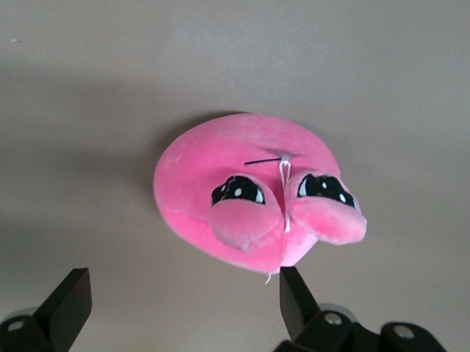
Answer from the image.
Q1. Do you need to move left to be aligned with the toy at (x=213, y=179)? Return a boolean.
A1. false

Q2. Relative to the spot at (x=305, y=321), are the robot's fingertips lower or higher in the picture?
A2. higher

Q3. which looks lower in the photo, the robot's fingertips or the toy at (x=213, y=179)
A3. the robot's fingertips

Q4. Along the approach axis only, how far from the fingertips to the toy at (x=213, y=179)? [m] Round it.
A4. 0.10 m

